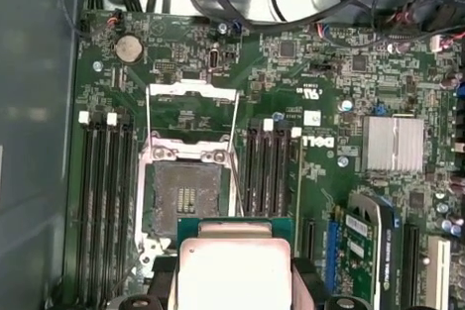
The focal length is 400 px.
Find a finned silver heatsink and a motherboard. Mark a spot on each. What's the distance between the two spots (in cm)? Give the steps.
Finned silver heatsink: pixel (393, 139), depth ≈ 30.0 cm
Motherboard: pixel (205, 119), depth ≈ 30.6 cm
Gap in the image plane ≈ 14.4 cm
Depth gap = 30.6 - 30.0 = 0.6 cm
Total distance = √(gap in the image plane² + depth gap²) = √(14.4² + 0.6²) = 14.4 cm
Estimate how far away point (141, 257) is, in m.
0.300
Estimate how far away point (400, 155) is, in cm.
29.8
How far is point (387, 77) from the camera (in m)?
0.312
